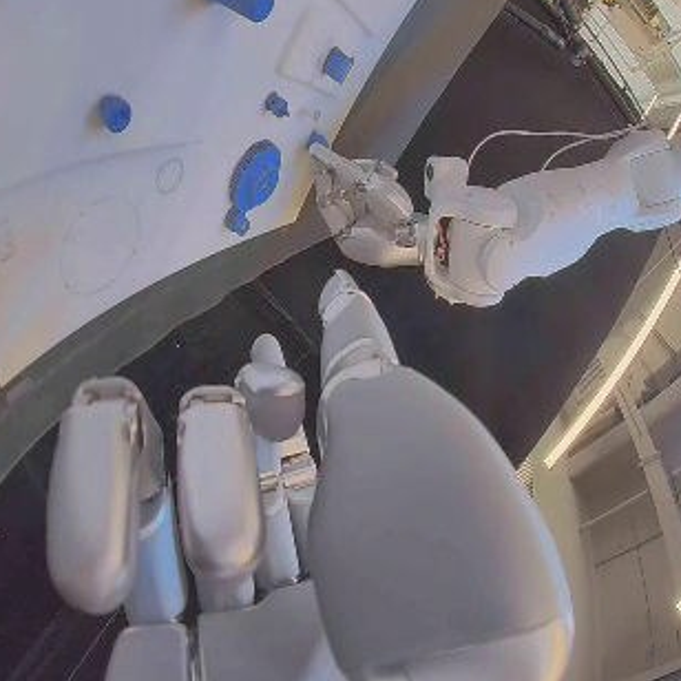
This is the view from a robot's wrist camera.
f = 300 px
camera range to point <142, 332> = 0.268 m
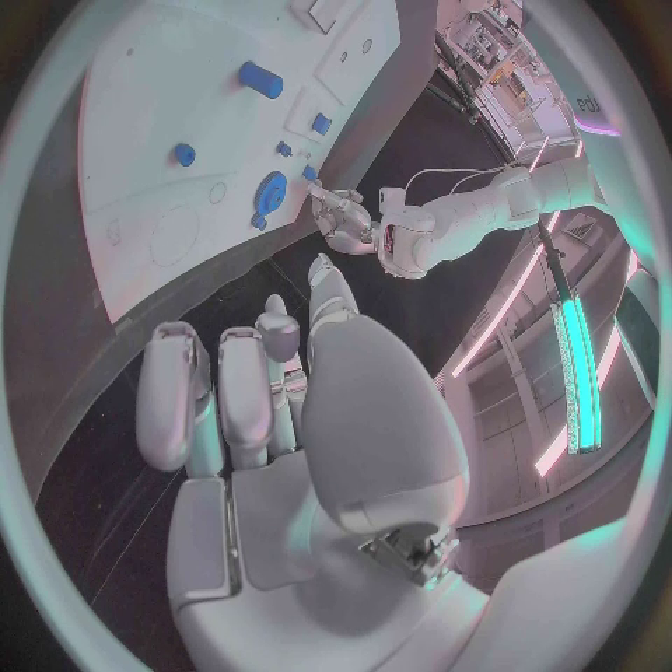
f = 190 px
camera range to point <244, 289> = 0.720 m
